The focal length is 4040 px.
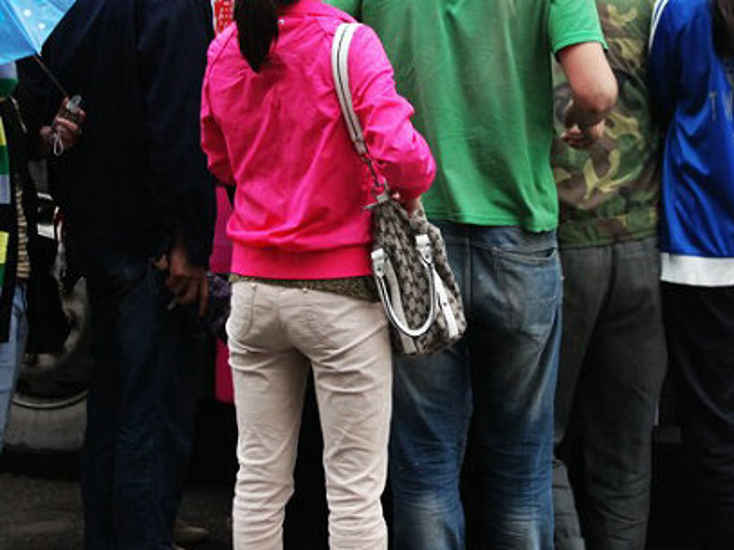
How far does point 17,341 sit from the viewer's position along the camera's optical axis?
10.0 metres

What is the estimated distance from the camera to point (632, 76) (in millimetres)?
10022

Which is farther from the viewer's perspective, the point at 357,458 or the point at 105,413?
the point at 105,413

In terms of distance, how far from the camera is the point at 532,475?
956 centimetres

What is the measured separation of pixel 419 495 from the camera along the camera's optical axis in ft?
30.8

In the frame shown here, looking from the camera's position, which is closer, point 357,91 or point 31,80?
point 357,91

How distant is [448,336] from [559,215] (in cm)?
132

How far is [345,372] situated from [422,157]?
1.89 ft

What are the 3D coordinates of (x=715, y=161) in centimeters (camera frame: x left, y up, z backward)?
(-86, 28, -994)

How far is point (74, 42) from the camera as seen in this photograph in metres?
10.00

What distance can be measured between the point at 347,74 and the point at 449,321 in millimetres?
583

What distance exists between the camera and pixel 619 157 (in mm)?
9980

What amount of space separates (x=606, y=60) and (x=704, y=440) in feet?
3.85

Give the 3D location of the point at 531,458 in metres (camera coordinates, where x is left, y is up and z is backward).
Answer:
(-0.39, -0.43, -9.53)

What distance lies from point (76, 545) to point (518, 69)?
11.1 feet

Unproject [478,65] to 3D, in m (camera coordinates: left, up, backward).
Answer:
(-0.25, 0.47, -9.09)

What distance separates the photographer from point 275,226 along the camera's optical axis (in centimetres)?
870

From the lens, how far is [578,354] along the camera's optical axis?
10131 millimetres

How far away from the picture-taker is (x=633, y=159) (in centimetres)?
1003

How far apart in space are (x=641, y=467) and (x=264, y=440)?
69.0 inches

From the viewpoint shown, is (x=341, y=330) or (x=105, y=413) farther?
(x=105, y=413)
